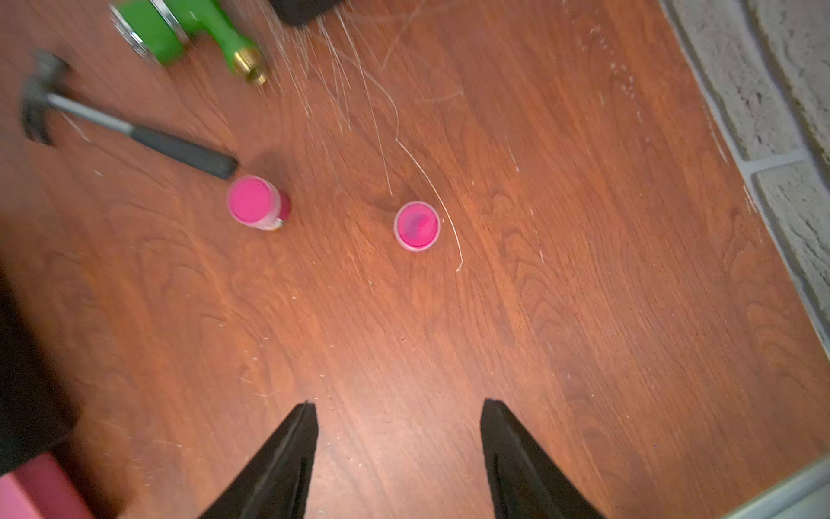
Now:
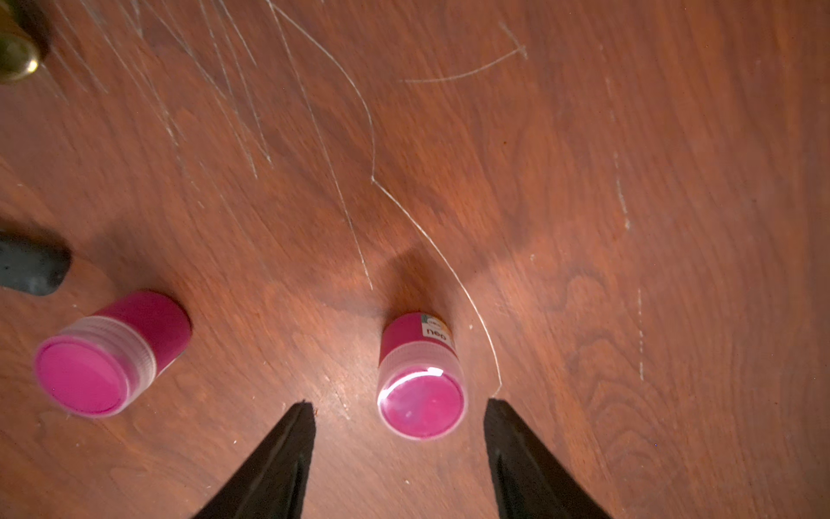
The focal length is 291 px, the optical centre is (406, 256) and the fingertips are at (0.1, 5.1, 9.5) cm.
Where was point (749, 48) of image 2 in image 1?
[552, 99]
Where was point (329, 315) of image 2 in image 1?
[367, 209]
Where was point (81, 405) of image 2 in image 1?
[242, 216]
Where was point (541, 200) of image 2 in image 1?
[474, 154]
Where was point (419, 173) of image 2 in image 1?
[418, 138]
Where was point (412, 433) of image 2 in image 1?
[412, 244]
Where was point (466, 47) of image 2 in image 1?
[438, 89]
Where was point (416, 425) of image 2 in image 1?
[415, 236]
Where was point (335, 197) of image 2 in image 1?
[378, 147]
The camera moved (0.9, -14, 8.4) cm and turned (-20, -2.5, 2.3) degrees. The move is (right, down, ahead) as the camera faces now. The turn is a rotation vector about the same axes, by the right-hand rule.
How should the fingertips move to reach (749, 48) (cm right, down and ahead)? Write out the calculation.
Match in image 1: (552, 99)
Lens distortion: small
Without the rotation = (552, 99) rotated by (20, 2.5, -2.3) degrees = (610, -89)
Disparity in x = 610 - 749 = -139 px
Pixels from centre = 610 - 406 = 204 px
Depth = (focal length * move right - pixels from centre * move ahead) / disparity = (291 * 0.9 - 204 * 8.4) / (-139) = (261.9 - 1713.6) / (-139) = -1451.7 / (-139) = 10.4 cm
Right of the camera: about 12.3 cm
Down from the camera: about -6.9 cm
Offset = (right, down, depth) - fingertips = (12.3, -6.9, 10.4) - (0.1, 5.1, 9.5) = (12.2, -12.0, 0.9) cm
Is that point where the fingertips would close? no
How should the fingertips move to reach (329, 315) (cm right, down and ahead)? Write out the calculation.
Match in image 1: (367, 209)
Lens distortion: small
Without the rotation = (367, 209) rotated by (20, 2.5, -2.3) degrees = (371, 96)
Disparity in y = 96 - 315 = -219 px
Pixels from centre = 96 - 256 = -160 px
Depth = (focal length * move down - pixels from centre * move ahead) / disparity = (291 * (-14) - (-160) * 8.4) / (-219) = (-4074 - (-1344)) / (-219) = -2730 / (-219) = 12.5 cm
Right of the camera: about -3.3 cm
Down from the camera: about 2.3 cm
Offset = (right, down, depth) - fingertips = (-3.3, 2.3, 12.5) - (0.1, 5.1, 9.5) = (-3.4, -2.8, 3.0) cm
Is that point where the fingertips would close? no
